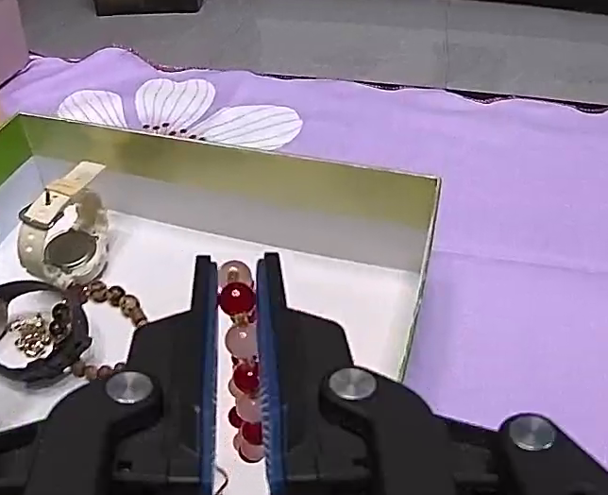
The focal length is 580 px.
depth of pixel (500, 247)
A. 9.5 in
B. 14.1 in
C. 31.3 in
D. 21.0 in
B
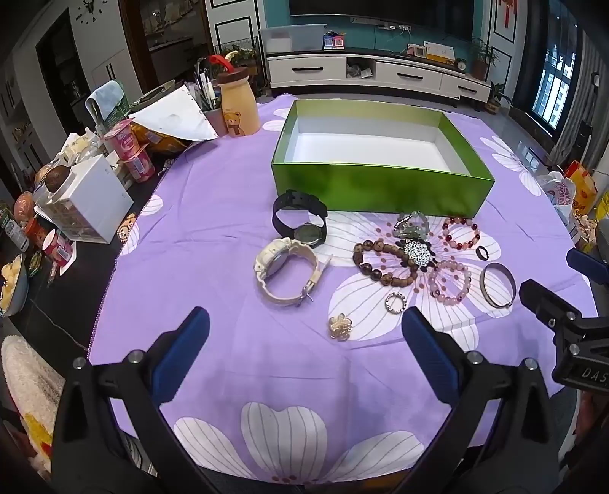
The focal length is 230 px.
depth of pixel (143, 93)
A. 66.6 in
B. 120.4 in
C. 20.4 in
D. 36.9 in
A
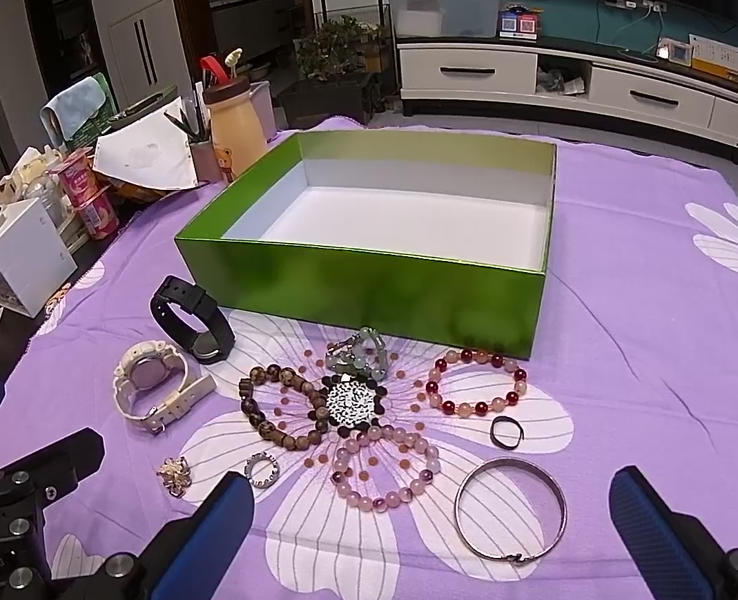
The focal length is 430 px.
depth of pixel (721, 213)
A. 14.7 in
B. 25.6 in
A
